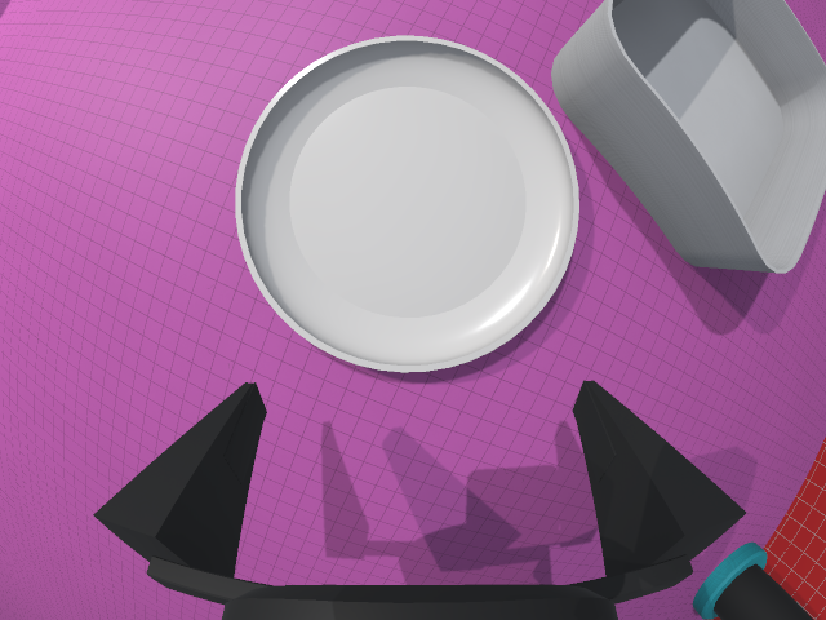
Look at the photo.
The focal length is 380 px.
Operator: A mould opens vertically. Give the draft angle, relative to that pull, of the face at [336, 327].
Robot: Around 64°.
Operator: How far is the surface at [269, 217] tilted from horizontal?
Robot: Around 21°.
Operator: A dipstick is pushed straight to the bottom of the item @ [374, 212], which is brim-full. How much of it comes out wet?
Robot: Around 12 millimeters.
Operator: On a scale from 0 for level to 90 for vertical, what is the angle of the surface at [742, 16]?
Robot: Around 90°.
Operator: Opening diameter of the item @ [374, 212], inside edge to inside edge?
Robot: Around 141 millimeters.
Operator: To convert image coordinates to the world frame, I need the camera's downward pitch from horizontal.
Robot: Around 82°.
